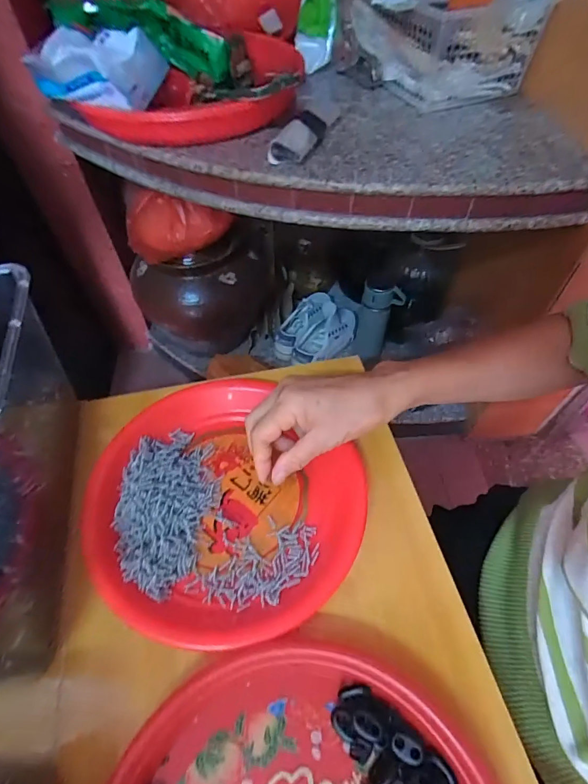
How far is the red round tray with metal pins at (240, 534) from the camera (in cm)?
34.6
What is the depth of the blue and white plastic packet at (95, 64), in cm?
48.7
